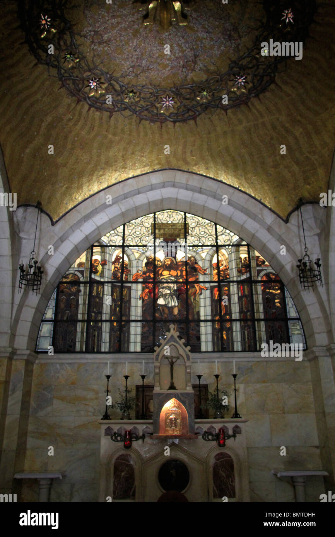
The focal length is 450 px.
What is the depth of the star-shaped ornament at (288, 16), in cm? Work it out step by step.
Opposite edges: (288, 8), (288, 24)
Real span: about 28.8 cm
Span in pixels = 24 - 8 = 16 px
Depth = focal length * real span / span in pixels = 450 * 28.8 / 16 = 810.0 cm
